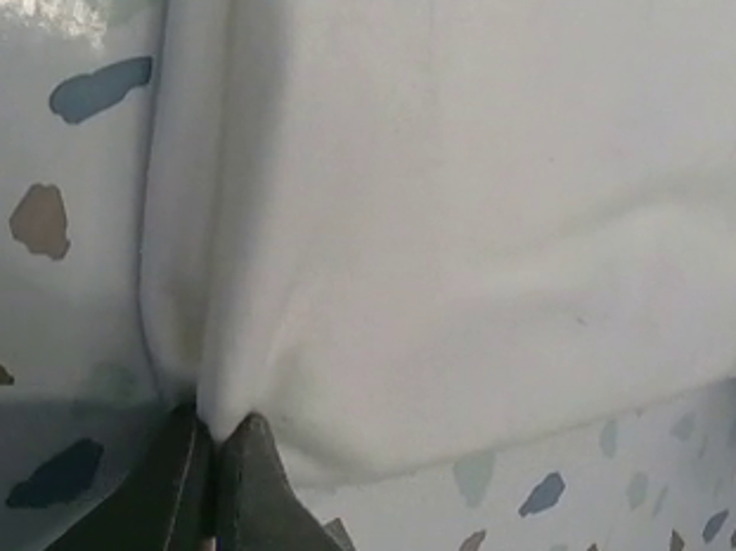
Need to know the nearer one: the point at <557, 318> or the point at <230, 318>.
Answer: the point at <230, 318>
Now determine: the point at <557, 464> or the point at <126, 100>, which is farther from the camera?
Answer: the point at <557, 464>
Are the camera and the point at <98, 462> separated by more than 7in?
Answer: no
